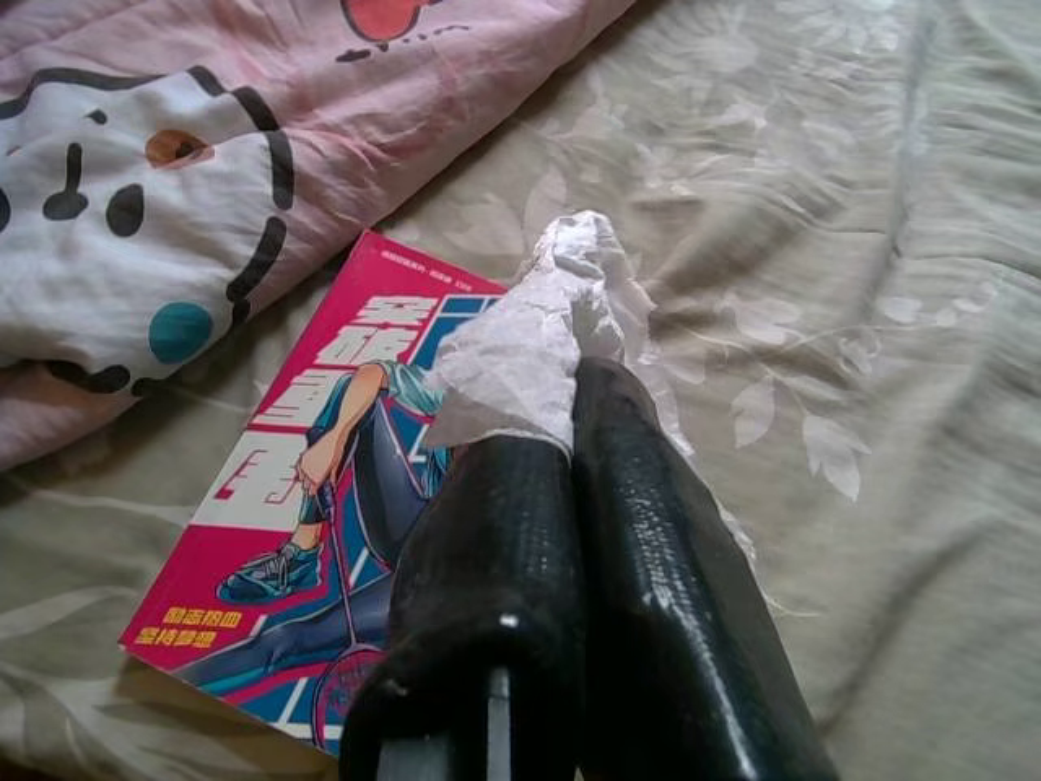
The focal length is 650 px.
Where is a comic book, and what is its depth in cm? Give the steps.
Location: (262, 610)
Endpoints: (227, 700), (428, 257)
Size in the image = sqrt((428 - 227)^2 + (700 - 257)^2) = 486 px
Real size: about 18.0 cm
Depth = focal length * real size / size in the image = 650 * 18.0 / 486 = 24.1 cm
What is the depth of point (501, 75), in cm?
29.1
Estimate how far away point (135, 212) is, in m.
0.24
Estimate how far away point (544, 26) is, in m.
0.30
